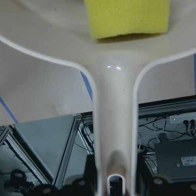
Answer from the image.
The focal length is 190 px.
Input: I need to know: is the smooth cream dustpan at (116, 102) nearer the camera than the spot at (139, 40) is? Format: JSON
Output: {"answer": true}
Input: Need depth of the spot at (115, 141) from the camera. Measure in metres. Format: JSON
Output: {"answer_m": 0.140}
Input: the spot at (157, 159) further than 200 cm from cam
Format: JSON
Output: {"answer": false}
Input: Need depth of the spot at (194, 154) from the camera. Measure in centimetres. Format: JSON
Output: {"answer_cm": 121.9}
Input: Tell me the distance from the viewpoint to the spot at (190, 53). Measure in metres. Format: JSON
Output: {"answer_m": 0.126}
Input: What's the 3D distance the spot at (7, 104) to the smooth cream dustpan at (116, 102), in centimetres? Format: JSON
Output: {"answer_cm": 44.7}
